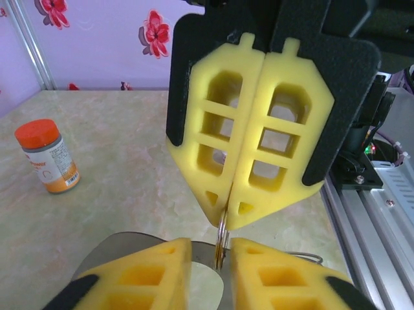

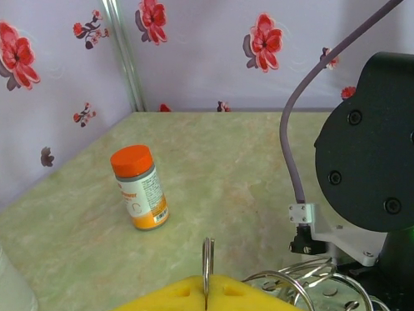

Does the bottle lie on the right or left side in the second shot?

Left.

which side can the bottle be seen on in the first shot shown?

Left.

